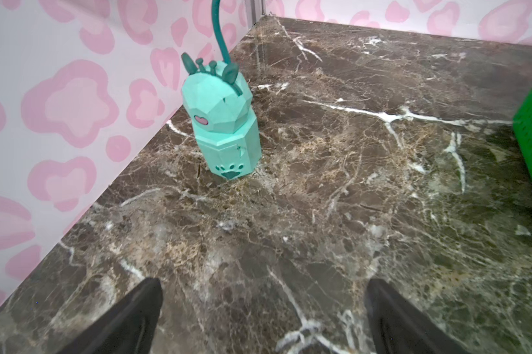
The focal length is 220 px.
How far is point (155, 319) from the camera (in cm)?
8.8
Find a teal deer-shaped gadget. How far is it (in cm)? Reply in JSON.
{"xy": [216, 90], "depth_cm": 16.4}
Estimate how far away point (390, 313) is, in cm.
8.2
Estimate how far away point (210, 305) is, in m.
0.17
